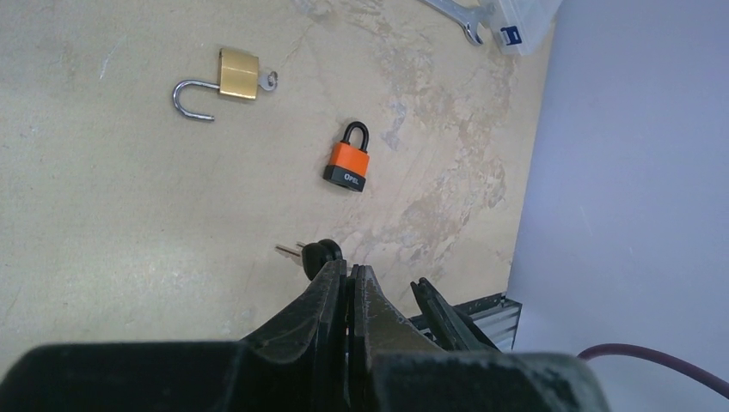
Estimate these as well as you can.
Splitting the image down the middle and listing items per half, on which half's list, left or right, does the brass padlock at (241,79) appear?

left

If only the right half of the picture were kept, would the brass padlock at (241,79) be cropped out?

yes

